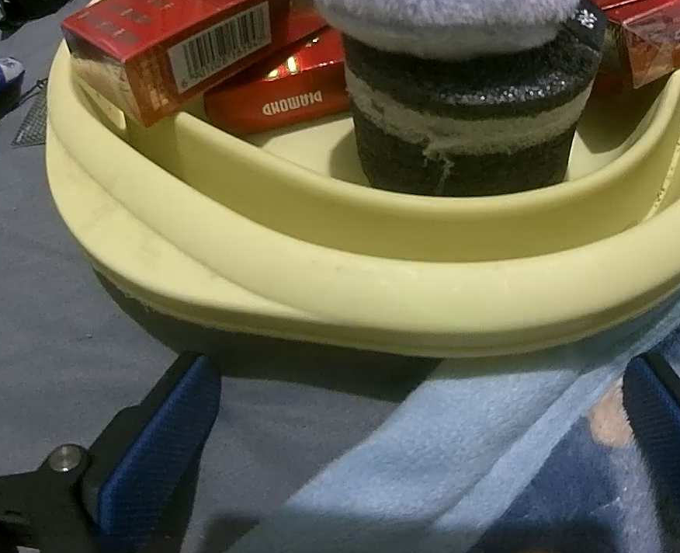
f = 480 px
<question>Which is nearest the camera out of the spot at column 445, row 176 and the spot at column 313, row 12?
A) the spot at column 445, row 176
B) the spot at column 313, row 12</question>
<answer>A)</answer>
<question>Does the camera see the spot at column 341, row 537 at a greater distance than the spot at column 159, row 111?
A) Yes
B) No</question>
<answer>B)</answer>
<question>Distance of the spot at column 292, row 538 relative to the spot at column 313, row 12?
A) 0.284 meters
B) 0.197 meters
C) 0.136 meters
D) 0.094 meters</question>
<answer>C)</answer>
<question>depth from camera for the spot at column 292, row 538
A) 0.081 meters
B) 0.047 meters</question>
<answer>A)</answer>
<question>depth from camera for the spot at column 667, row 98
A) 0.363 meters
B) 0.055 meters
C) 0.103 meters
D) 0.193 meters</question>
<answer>C)</answer>
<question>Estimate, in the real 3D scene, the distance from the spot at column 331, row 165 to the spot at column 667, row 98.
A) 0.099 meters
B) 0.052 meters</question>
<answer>A)</answer>
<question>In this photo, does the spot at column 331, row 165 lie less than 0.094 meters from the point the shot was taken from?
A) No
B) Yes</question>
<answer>A)</answer>
